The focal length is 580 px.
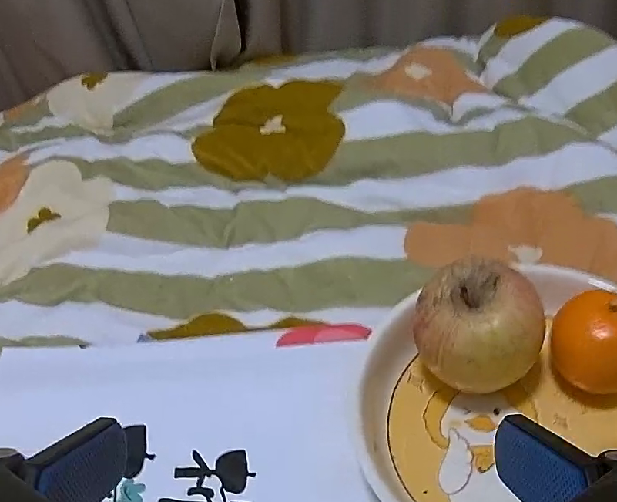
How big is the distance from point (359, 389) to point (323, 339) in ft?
0.296

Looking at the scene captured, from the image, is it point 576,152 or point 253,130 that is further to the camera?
point 253,130

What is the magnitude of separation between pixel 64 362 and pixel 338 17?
1.072m

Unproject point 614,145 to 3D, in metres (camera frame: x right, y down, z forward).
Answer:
(0.506, -0.183, 0.848)

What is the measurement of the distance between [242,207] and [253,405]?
1.666 feet

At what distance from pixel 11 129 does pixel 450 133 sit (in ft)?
3.317

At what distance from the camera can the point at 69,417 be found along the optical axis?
1.108 feet

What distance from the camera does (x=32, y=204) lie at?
0.886 m

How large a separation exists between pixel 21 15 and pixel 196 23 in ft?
1.503

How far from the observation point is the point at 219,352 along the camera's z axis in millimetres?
372

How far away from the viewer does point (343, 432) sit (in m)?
0.308

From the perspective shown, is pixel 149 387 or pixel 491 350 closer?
pixel 491 350

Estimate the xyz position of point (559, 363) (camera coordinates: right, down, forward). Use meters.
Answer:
(0.137, 0.060, 0.288)

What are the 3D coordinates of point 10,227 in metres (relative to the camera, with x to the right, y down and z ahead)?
(-0.492, -0.046, 0.861)

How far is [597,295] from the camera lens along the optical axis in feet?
0.945

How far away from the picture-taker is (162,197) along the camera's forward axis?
0.843 meters

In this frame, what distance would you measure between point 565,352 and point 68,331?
59.4 cm

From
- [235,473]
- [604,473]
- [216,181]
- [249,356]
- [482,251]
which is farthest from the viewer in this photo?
[216,181]

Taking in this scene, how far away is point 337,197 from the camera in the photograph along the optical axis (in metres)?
0.802

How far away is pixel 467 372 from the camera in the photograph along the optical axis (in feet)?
0.907

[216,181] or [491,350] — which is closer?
[491,350]

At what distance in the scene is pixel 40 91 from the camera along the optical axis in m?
1.321

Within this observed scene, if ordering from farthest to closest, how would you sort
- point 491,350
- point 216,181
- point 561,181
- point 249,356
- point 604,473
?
point 216,181 > point 561,181 > point 249,356 > point 491,350 > point 604,473
